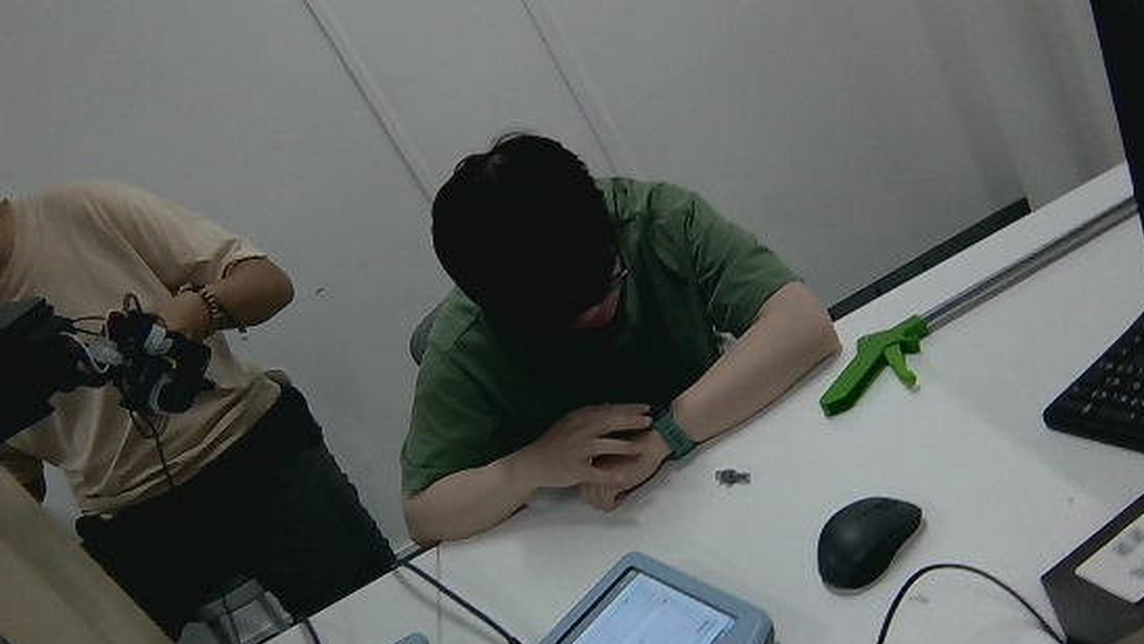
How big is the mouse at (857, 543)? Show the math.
Actual size ≈ 10.2 cm
Edge pixels: (822, 579), (902, 499)
Apparent size = √((902 − 822)² + (579 − 499)²) = 113 px
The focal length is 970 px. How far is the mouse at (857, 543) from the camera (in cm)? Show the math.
Depth = focal length × actual size / apparent size = 970 × 10.2 / 113 = 87.6 cm
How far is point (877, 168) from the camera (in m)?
2.474
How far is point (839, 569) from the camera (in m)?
0.842
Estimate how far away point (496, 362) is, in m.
1.226
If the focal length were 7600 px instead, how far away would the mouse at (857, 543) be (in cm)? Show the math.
Depth = focal length × actual size / apparent size = 7600 × 10.2 / 113 = 686.0 cm
